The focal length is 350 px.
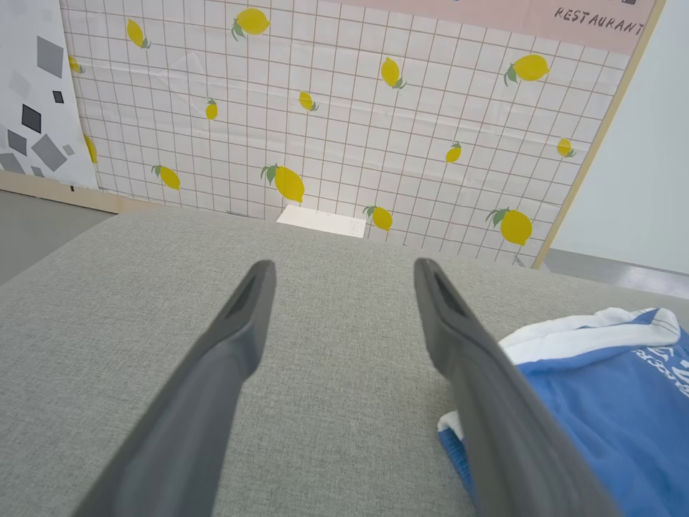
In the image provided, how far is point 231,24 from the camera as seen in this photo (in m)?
0.722

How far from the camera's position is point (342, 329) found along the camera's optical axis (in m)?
0.282

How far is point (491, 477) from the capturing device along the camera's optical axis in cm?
6.5

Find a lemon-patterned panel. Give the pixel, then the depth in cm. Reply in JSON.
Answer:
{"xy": [339, 108], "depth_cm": 79.5}

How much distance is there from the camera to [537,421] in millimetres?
65

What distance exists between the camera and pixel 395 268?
37.4 centimetres

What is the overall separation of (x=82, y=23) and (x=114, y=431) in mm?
970

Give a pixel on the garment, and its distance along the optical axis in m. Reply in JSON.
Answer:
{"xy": [632, 403], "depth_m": 0.239}

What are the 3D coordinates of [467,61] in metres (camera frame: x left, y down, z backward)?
(-0.253, -0.409, -0.719)

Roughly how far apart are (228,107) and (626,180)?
107.0 cm

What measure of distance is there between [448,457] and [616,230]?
113.5cm

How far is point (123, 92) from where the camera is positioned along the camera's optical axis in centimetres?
82.6

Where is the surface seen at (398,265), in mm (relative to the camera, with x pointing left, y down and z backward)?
(-57, 6, -381)

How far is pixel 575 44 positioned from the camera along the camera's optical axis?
2.235ft

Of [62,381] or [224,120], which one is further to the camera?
[224,120]

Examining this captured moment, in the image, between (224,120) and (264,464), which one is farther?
(224,120)

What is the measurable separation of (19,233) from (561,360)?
1243 mm

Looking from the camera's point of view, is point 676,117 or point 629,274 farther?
point 629,274

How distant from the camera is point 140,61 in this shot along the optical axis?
0.779 meters
